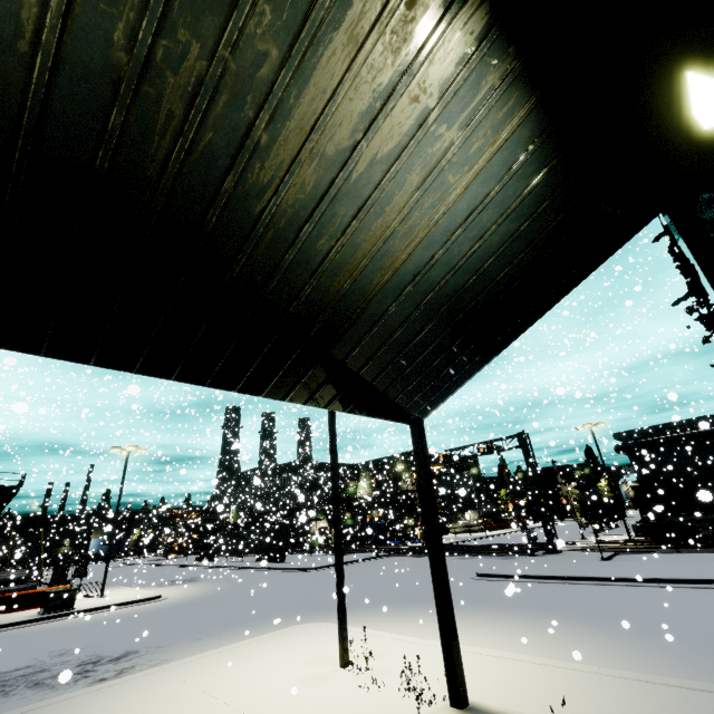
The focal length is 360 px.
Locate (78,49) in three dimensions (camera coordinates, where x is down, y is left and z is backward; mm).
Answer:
(-2236, 2025, -2598)

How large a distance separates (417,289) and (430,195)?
57.0 inches

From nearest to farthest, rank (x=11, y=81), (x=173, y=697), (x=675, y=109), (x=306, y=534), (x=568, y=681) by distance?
1. (x=11, y=81)
2. (x=675, y=109)
3. (x=568, y=681)
4. (x=173, y=697)
5. (x=306, y=534)

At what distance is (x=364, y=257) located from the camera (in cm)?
475

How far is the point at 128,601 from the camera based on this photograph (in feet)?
70.8

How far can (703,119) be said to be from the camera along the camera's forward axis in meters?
2.39

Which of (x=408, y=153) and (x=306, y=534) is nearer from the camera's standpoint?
(x=408, y=153)

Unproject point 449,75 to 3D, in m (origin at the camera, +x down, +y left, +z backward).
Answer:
(-2.81, -0.92, -3.56)

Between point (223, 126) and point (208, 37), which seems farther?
point (223, 126)

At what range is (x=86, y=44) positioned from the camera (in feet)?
8.50

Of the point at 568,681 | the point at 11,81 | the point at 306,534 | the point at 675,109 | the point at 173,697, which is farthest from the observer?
the point at 306,534

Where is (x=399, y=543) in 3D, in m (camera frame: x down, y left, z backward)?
(25.75, -5.92, -49.19)

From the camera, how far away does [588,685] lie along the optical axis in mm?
6805

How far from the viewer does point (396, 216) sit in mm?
4488

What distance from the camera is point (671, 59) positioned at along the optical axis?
121 inches

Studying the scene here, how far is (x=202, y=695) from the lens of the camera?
7879 millimetres

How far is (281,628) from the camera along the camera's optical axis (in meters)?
13.7

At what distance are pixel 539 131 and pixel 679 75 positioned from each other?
56.5 inches

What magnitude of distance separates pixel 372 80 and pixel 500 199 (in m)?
2.38

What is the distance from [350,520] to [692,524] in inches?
1968

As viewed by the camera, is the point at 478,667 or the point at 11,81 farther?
the point at 478,667

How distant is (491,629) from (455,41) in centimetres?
1456

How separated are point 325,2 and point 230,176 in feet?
5.25
